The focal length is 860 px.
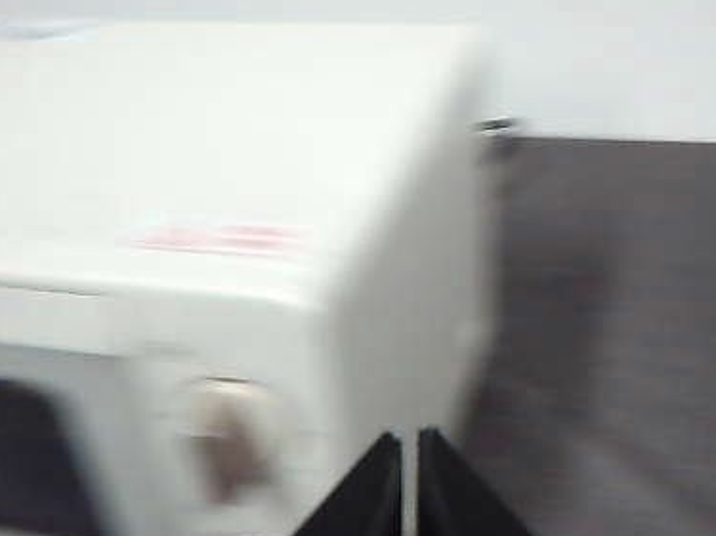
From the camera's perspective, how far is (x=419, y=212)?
11.85 inches

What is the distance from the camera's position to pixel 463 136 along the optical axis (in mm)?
357

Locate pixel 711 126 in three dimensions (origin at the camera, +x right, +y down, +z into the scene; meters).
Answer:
(0.284, -0.114, 0.678)

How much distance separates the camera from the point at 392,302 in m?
0.282

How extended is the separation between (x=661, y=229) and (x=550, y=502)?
0.847 ft

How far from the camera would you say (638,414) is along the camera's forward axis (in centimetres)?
45.9

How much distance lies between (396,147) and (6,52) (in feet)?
0.769

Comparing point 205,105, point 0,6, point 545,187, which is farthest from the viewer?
point 0,6

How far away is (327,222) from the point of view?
0.862ft

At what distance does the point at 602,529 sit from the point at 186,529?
0.198 metres

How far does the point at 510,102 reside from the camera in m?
0.718

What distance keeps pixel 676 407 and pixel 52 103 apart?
1.132 feet

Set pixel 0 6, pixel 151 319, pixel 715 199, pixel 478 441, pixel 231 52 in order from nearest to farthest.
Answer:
pixel 151 319 → pixel 231 52 → pixel 478 441 → pixel 715 199 → pixel 0 6

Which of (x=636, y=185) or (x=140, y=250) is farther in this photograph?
(x=636, y=185)

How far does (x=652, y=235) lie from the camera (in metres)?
0.593

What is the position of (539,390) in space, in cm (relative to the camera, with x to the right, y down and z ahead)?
(10.3, 6.9, 48.4)

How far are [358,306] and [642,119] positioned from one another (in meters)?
0.517

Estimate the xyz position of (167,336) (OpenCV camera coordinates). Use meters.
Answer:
(-0.056, 0.020, 0.256)

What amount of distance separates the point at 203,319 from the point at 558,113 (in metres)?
0.530

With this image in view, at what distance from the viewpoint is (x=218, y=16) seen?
0.755 metres

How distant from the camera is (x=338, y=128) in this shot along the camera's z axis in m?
0.318

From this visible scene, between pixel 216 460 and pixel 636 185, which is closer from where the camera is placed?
pixel 216 460

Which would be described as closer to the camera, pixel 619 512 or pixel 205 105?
pixel 205 105
